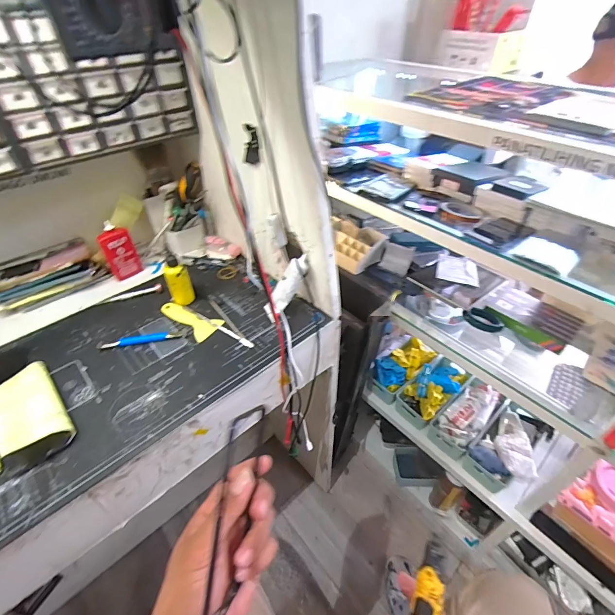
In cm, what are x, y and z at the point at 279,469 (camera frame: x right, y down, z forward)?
(-9.1, 52.9, 112.4)

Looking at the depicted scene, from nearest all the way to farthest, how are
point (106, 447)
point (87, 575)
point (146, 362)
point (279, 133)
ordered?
point (106, 447), point (279, 133), point (146, 362), point (87, 575)

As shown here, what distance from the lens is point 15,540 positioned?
356mm

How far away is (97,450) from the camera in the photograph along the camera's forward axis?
0.426 meters

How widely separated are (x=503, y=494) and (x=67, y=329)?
101.4 cm

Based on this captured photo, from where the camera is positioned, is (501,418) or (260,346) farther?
(501,418)

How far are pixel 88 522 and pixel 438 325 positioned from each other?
1.143m

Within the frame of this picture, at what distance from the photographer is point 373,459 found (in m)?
1.157

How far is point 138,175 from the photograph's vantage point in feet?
2.804

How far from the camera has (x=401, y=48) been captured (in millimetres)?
1043

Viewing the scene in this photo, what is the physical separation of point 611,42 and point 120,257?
151.0cm

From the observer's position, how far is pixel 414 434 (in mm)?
951

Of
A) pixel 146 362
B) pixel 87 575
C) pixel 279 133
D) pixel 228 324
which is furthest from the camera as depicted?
pixel 87 575

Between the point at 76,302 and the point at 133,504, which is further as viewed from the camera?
the point at 76,302

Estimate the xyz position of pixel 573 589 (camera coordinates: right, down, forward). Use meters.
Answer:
(0.642, 0.680, 0.831)

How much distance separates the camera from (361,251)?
0.972m

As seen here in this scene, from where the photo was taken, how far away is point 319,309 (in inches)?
24.14

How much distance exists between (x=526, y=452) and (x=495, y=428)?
0.110 meters

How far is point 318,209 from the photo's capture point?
49.3 cm

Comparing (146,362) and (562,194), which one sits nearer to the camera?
(146,362)

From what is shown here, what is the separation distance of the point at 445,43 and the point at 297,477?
1.341 meters

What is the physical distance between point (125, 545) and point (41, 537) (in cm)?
72.5

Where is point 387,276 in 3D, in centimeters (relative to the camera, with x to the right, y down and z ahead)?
(22.7, -8.7, 97.1)
